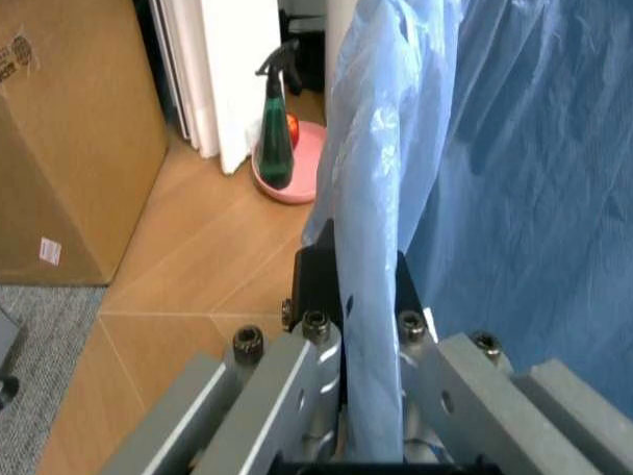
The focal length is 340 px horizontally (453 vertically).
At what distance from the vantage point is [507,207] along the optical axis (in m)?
0.21

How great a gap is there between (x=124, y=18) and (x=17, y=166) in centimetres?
28.8

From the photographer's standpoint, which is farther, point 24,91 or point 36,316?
point 36,316

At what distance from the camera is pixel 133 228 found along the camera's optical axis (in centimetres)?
67.7

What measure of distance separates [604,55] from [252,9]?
2.063ft

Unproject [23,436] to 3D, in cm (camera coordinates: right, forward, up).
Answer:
(-42.3, 48.5, -21.6)

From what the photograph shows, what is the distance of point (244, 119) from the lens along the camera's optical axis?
2.457 feet

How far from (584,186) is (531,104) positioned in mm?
47

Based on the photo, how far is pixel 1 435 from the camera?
0.49m

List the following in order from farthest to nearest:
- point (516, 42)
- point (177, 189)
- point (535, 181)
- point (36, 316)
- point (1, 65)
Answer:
point (177, 189) → point (36, 316) → point (1, 65) → point (535, 181) → point (516, 42)

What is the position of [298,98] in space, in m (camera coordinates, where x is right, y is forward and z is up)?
(-0.051, 0.955, 0.294)

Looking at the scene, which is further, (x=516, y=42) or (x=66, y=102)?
(x=66, y=102)

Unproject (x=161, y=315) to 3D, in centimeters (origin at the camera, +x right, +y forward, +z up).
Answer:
(-26.8, 58.6, -10.1)

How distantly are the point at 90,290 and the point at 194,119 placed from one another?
341mm

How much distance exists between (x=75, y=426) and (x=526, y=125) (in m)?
0.61

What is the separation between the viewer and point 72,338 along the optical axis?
56.4cm

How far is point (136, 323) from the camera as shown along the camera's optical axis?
1.895 feet

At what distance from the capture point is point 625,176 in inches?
7.02

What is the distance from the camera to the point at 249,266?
0.65 meters

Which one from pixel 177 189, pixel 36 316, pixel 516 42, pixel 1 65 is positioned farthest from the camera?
pixel 177 189

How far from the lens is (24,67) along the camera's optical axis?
434 millimetres
